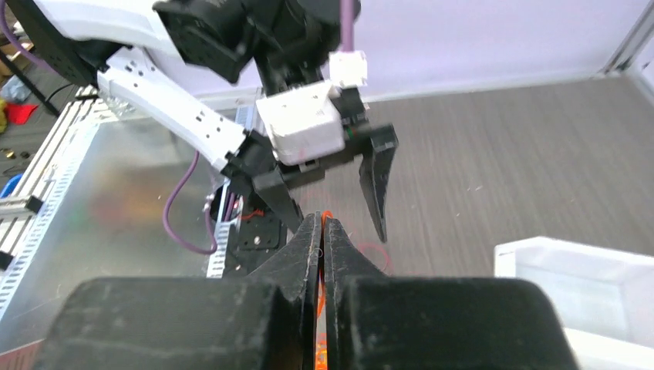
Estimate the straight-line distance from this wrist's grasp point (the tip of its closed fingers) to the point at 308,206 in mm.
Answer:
445

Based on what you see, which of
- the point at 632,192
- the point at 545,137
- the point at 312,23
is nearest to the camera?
the point at 312,23

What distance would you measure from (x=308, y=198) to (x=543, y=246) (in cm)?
36.4

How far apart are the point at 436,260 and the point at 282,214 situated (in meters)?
0.32

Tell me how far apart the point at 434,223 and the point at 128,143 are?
26.14 inches

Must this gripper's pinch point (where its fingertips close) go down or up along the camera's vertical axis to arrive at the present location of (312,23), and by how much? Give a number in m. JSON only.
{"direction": "up", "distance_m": 0.129}

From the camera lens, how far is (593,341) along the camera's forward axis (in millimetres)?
360

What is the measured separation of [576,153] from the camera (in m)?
0.59

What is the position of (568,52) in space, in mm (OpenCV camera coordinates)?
(521, -290, 717)

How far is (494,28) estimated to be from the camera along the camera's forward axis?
66.8 cm

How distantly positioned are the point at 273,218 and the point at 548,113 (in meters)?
0.56

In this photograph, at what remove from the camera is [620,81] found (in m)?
0.67

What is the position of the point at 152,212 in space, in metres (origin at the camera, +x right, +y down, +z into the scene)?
(-0.330, 0.049, 0.621)

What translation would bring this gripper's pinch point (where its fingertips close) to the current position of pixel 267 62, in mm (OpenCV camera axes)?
(-50, -124, 139)

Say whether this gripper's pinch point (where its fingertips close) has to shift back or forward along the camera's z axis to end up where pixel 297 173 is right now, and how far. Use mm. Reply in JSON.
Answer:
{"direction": "forward", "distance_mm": 146}

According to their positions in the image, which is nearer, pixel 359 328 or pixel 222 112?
pixel 359 328

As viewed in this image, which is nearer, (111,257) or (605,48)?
(111,257)

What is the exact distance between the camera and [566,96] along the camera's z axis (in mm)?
665

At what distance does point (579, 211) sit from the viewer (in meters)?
0.53

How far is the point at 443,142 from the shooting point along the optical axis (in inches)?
25.04

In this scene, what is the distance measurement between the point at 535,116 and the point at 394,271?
1.403 feet

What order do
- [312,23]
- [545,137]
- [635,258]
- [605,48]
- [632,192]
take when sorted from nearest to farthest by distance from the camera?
1. [312,23]
2. [635,258]
3. [632,192]
4. [545,137]
5. [605,48]

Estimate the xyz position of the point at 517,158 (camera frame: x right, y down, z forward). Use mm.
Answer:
(340, -50, 596)

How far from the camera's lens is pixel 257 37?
0.28 metres

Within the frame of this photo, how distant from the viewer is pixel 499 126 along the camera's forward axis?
64.4 centimetres

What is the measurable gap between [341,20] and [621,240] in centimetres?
54.0
